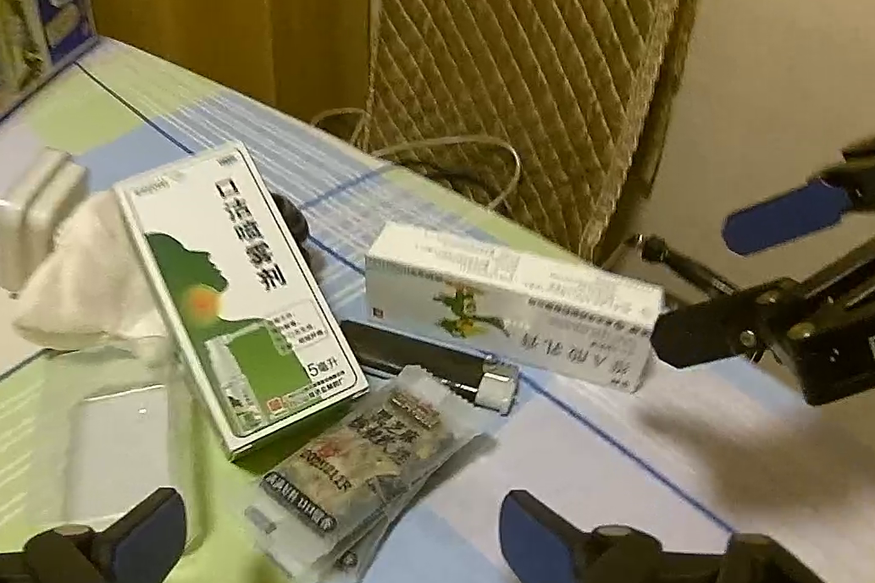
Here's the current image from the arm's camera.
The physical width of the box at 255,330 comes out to 56 mm.
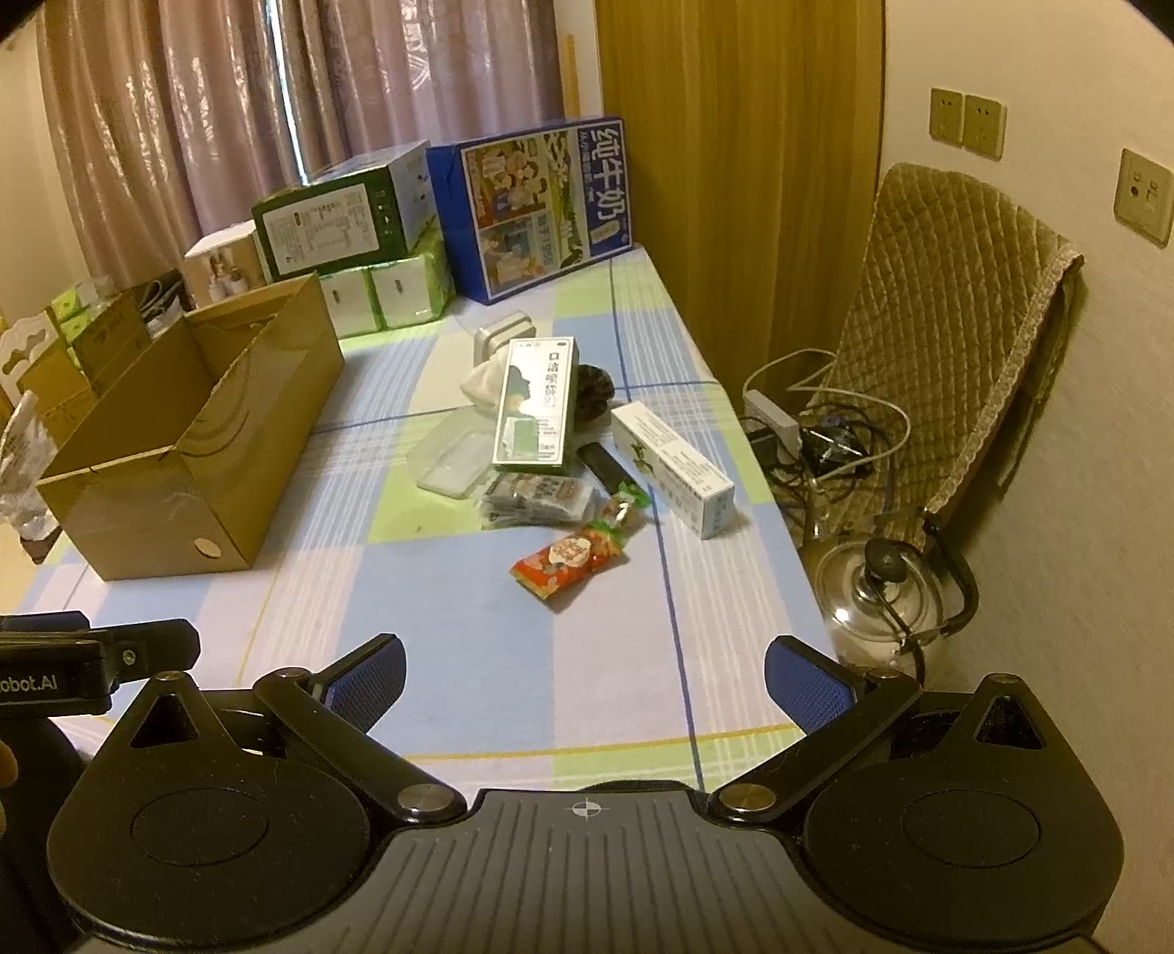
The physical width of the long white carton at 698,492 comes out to 39 mm.
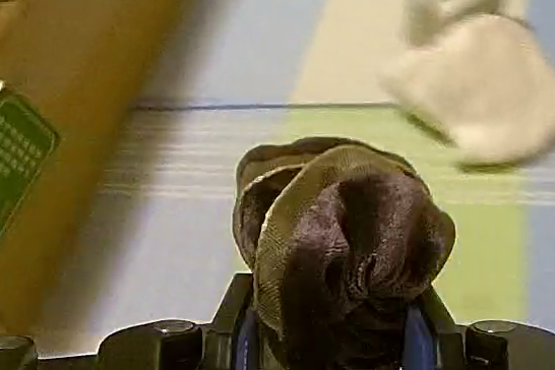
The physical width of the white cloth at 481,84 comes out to 75 mm.
